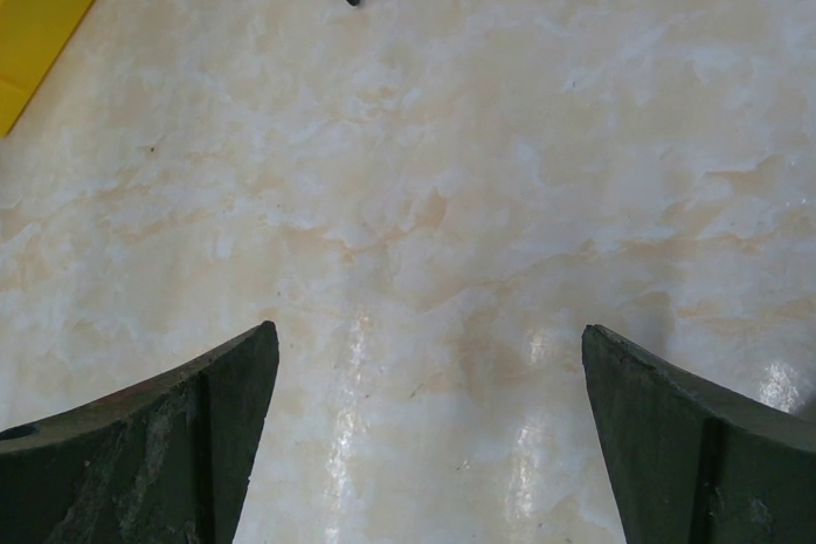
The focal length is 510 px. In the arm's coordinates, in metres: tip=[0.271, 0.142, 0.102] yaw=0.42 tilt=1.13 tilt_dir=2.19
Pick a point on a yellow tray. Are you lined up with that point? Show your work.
Yellow tray: at (13, 26)
Spot straight below the gripper: (505, 352)
Gap right in the picture ≈ -0.337 m
Gap up in the picture ≈ 0.228 m
Picture right, in the arm's axes = (cos(yaw), sin(yaw)) = (cos(0.42), sin(0.42)) = (0.913, 0.408)
Picture up, in the arm's axes = (-sin(yaw), cos(yaw)) = (-0.408, 0.913)
Move = gap right × picture right + gap up × picture up = -0.337 × (0.913, 0.408) + 0.228 × (-0.408, 0.913) = (-0.401, 0.071) m
Goal = tip + move = (0.271, 0.142) + (-0.401, 0.071) = (-0.130, 0.213) m
Length of the move = √((-0.401)² + 0.071²) = 0.407 m
Lined up (within 0.02 m)? 0.407 ≥ 0.02, so no
